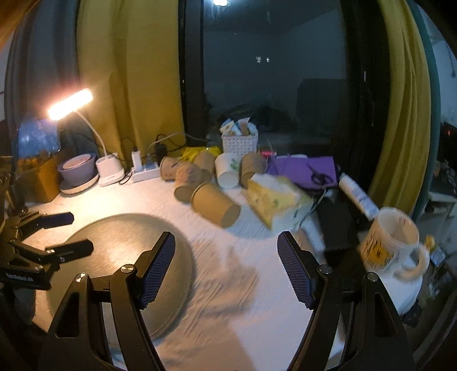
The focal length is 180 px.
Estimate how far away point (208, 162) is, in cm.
48.5
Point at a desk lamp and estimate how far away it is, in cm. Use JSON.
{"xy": [110, 168], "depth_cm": 51.5}
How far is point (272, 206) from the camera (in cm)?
30.2
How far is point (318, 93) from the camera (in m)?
0.684
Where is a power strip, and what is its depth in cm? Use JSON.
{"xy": [150, 173], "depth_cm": 52.3}
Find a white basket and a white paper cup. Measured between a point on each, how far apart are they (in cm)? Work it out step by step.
White basket: at (240, 146), depth: about 49.0 cm
White paper cup: at (227, 164), depth: about 45.2 cm
Difference in the image plane: about 6.7 cm
Depth difference = 49.0 - 45.2 = 3.8 cm
Straight-line distance = sqrt(difference in the image plane^2 + depth difference^2) = sqrt(6.7^2 + 3.8^2) = 7.7 cm
